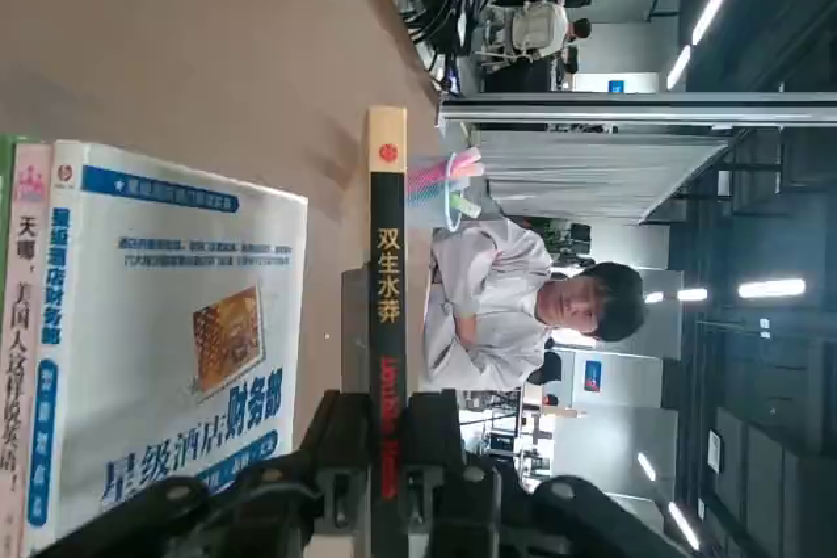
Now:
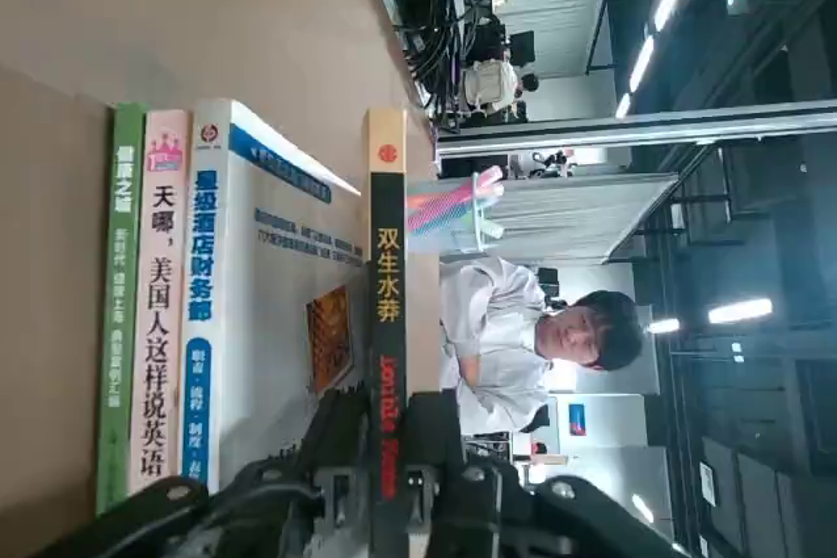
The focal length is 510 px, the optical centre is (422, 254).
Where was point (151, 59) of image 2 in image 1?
[39, 80]
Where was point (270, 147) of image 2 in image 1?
[146, 176]
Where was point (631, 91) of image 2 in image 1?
[693, 43]
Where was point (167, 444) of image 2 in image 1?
[20, 447]
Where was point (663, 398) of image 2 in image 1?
[682, 364]
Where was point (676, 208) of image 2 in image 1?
[724, 174]
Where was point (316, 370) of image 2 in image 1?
[205, 371]
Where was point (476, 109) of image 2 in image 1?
[522, 54]
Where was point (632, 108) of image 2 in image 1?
[691, 63]
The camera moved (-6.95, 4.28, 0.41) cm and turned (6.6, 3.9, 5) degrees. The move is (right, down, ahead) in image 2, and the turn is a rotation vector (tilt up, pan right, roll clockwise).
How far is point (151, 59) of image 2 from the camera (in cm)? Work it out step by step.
Same point in image 1: (39, 80)
Lens distortion: small
Without the rotation = (39, 80) rotated by (-6.6, -3.9, -5) degrees = (-18, 172)
Disparity in x = -18 - 151 = -169 px
Pixels from centre = -18 - 422 = -440 px
Depth = (focal length · move right - pixels from centre · move ahead) / disparity = (510 · (-6.95) - (-440) · 0.41) / (-169) = (-3544.5 - (-180.4)) / (-169) = -3364.1 / (-169) = 19.9 cm
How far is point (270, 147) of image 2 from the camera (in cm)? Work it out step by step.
Same point in image 1: (146, 176)
Lens distortion: small
Without the rotation = (146, 176) rotated by (-6.6, -3.9, -5) degrees = (98, 260)
Disparity in x = 98 - 270 = -172 px
Pixels from centre = 98 - 422 = -324 px
Depth = (focal length · move right - pixels from centre · move ahead) / disparity = (510 · (-6.95) - (-324) · 0.41) / (-172) = (-3544.5 - (-132.84)) / (-172) = -3411.66 / (-172) = 19.8 cm
